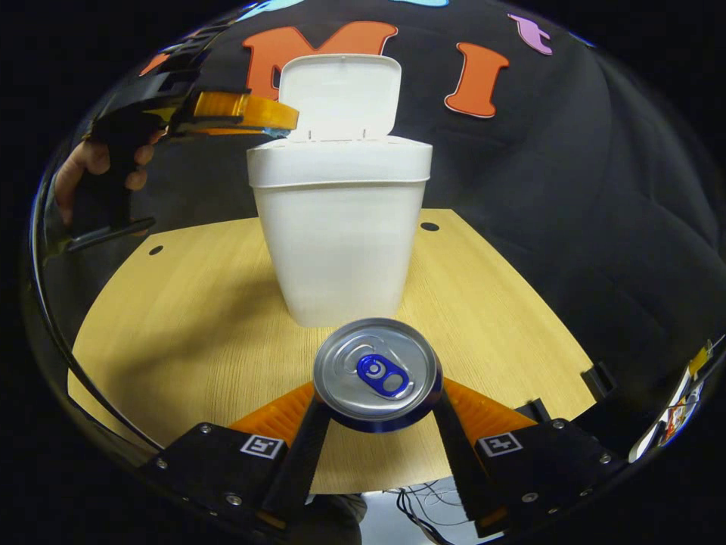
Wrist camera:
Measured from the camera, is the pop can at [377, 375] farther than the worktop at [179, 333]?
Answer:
no
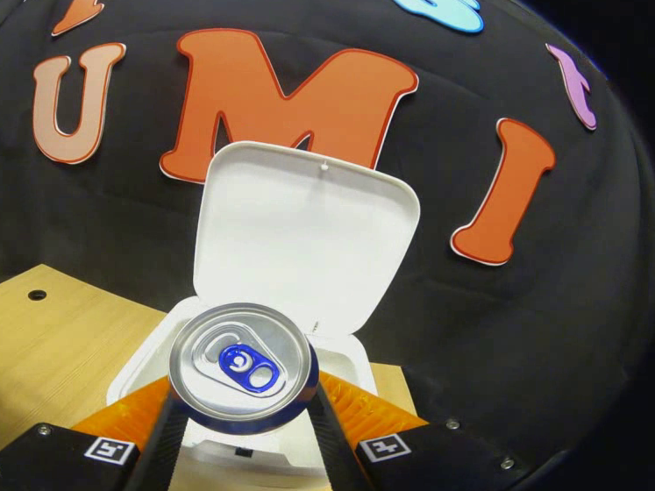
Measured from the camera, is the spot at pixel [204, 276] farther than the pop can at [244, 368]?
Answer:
yes
